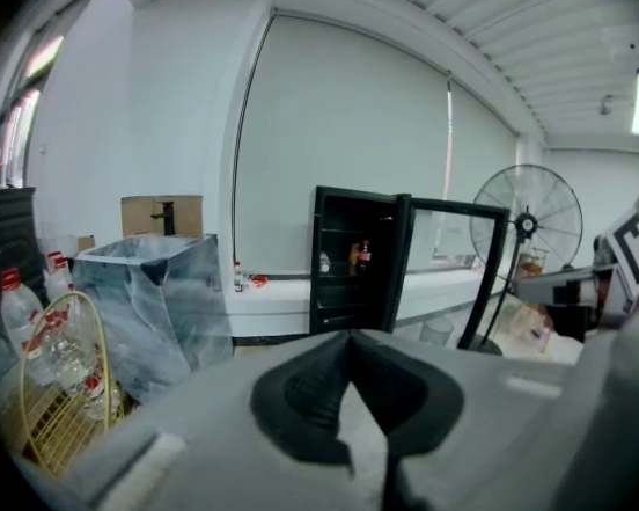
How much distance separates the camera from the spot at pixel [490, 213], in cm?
43 cm from the camera.
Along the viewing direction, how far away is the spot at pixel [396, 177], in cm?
It's roughly 130 cm from the lens.
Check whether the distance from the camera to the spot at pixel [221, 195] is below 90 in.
Yes
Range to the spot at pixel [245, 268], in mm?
About 1308 mm.
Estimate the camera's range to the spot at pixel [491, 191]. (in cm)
That's 85 cm.
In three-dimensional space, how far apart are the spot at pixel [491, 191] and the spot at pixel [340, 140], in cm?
About 117 cm apart.
